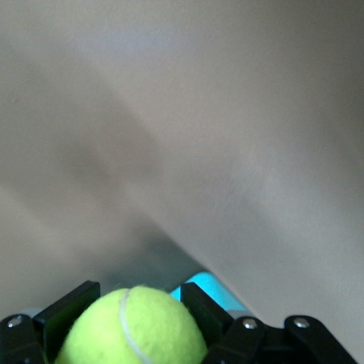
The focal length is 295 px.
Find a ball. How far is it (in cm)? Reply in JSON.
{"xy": [132, 328], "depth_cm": 9.9}
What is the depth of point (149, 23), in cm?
18.6
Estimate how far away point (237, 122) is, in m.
0.213
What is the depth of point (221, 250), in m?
0.249
